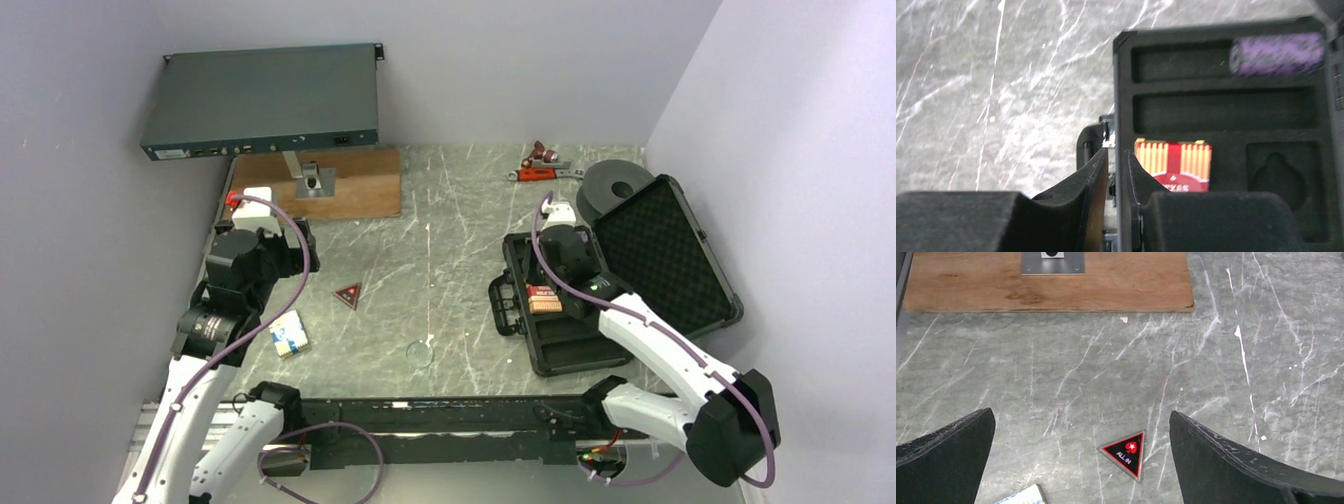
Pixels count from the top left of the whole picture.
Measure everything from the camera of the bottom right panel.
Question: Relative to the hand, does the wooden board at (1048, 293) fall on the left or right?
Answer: left

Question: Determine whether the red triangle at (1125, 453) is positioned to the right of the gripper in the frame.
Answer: yep

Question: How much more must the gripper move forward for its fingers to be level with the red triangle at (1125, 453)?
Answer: 9.9 cm

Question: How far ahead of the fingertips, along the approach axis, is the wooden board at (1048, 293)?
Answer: 32.0 cm

